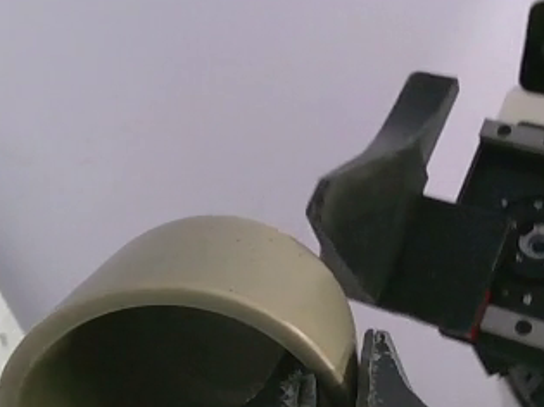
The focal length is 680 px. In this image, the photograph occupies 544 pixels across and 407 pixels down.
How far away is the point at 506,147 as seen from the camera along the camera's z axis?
0.273 meters

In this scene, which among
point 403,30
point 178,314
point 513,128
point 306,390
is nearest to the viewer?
point 306,390

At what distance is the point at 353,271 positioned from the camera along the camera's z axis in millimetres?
223

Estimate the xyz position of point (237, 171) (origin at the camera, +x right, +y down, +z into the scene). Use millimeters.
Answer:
(-38, -37, 810)

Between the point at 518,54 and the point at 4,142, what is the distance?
60.2cm

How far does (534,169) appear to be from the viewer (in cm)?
27.2

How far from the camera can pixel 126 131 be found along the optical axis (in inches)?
31.67

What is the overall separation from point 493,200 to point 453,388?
24.40 inches

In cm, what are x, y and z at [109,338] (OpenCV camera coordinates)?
(-3.5, 3.0, 15.6)

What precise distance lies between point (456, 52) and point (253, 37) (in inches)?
9.42

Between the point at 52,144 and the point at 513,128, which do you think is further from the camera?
the point at 52,144

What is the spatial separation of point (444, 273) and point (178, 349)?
120mm

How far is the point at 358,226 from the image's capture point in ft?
0.710

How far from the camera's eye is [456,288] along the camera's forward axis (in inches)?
9.66

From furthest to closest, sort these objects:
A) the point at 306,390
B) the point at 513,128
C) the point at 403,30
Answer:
the point at 403,30 → the point at 513,128 → the point at 306,390

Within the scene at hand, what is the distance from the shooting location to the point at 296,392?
0.345 feet

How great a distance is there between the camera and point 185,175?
81.1cm

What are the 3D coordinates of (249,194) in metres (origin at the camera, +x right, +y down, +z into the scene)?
(-0.024, -0.011, 0.814)

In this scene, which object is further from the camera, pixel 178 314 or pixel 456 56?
pixel 456 56

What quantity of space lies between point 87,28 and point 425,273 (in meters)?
0.635

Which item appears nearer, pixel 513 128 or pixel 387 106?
pixel 513 128

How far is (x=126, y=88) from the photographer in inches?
31.42

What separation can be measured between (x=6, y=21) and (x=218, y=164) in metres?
0.271
